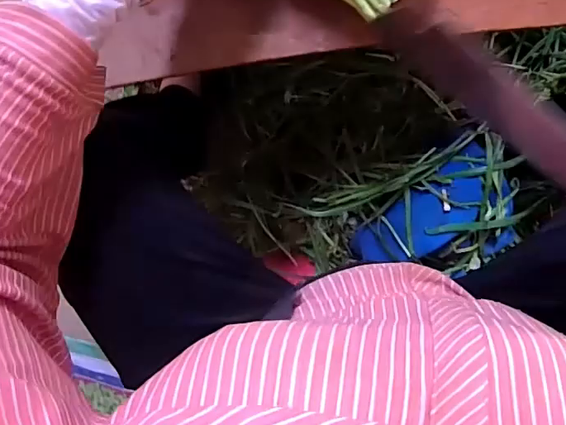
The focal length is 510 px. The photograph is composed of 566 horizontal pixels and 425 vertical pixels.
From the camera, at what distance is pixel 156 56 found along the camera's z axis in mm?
427

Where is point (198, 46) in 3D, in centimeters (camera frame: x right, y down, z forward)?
(-7.6, -14.0, 41.8)

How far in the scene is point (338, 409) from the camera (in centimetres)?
21.2

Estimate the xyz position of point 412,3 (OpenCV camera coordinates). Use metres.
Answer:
(0.107, -0.175, 0.393)

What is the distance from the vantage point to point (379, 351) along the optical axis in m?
0.244

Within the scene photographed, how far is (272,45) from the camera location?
41.6 cm

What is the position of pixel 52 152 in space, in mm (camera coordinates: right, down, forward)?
(-141, -32, 284)

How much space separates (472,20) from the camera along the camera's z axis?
391mm

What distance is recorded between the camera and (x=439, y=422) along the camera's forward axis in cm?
20.2

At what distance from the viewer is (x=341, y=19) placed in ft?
1.324

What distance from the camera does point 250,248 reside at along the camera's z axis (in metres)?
0.758

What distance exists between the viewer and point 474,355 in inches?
9.15
